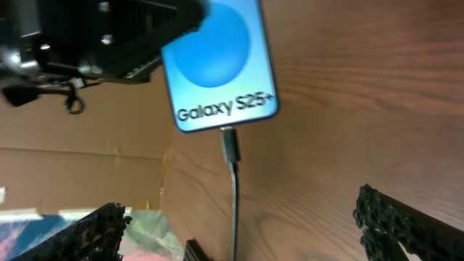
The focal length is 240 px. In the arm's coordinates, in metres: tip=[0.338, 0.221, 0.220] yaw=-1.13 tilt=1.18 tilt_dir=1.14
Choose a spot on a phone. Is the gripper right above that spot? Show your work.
Phone: at (218, 68)
Spot straight below the gripper: (446, 218)
Gap right in the image ≈ -0.029 m
Gap up in the image ≈ 0.091 m
Image right, in the arm's axes = (cos(yaw), sin(yaw)) = (cos(-1.13), sin(-1.13)) = (0.427, -0.904)
Image up, in the arm's axes = (-sin(yaw), cos(yaw)) = (0.904, 0.427)
Move = gap right × image right + gap up × image up = -0.029 × (0.427, -0.904) + 0.091 × (0.904, 0.427) = (0.070, 0.065) m
Target = tip + move = (0.338, 0.221) + (0.070, 0.065) = (0.408, 0.286) m
Distance to move = √(0.070² + 0.065²) = 0.096 m
Lined up (within 0.02 m)? 0.096 ≥ 0.02, so no
